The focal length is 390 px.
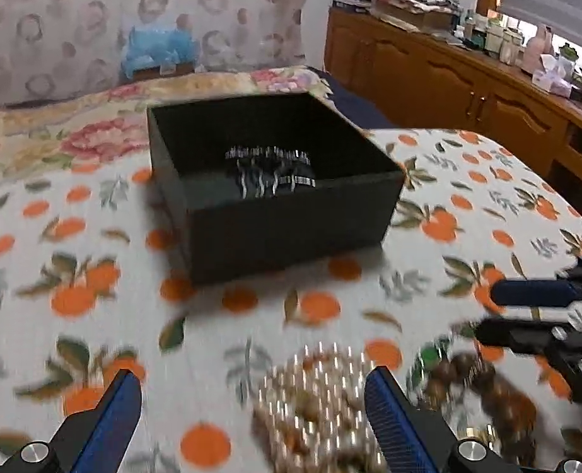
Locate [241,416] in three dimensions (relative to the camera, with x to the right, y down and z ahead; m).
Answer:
(-0.021, 0.078, 0.155)

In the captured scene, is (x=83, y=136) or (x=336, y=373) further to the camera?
(x=83, y=136)

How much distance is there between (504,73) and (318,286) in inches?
56.40

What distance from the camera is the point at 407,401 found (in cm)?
9.3

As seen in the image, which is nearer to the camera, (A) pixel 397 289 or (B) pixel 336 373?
(B) pixel 336 373

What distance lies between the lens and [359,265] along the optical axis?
0.237 meters

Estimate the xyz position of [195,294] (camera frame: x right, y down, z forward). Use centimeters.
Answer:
(-5.1, 3.1, 20.3)

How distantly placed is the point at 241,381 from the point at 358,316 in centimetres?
7.4

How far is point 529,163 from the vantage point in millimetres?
1203

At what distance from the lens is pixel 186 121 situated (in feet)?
0.868

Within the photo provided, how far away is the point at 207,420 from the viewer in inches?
5.93

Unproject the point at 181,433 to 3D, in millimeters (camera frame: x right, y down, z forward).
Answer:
(-45, 83, 144)

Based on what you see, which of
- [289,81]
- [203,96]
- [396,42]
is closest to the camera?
[203,96]

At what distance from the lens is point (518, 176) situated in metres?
0.382

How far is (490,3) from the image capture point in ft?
4.991

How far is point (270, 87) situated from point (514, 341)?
1.288 metres

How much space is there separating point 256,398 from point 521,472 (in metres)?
0.121

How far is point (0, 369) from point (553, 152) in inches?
57.83

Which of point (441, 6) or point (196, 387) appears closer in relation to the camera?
point (196, 387)

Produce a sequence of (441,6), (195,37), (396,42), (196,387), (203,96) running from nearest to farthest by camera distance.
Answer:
1. (196,387)
2. (203,96)
3. (441,6)
4. (396,42)
5. (195,37)

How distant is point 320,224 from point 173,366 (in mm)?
107

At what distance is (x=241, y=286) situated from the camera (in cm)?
21.2

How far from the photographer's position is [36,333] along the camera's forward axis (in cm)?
16.7
